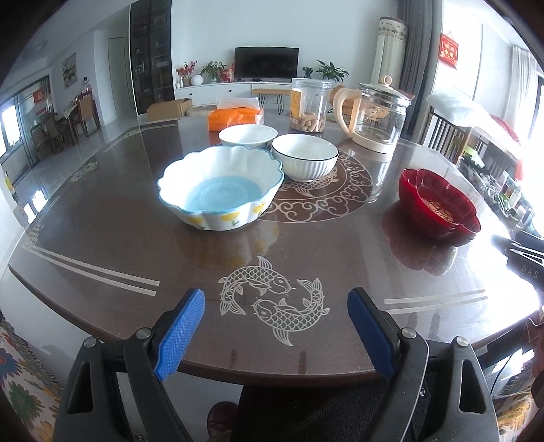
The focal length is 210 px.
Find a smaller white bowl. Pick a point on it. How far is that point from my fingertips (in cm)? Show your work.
Where the fingertips would meet: at (274, 288), depth ≈ 13.1 cm
Smaller white bowl: at (305, 165), depth ≈ 29.1 cm
Forward = object depth - fingertip depth = 29.1 - 13.1 = 16.0 cm
Right of the fingertips ≈ 4.4 cm
Down from the fingertips ≈ -13.5 cm
Distance = √(forward² + right² + down²) = √(16.0² + 4.4² + (-13.5)²) = 21.4 cm
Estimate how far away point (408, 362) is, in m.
0.051
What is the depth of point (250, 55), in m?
2.016
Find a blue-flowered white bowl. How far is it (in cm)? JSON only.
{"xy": [220, 187], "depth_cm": 31.0}
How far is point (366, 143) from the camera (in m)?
0.488
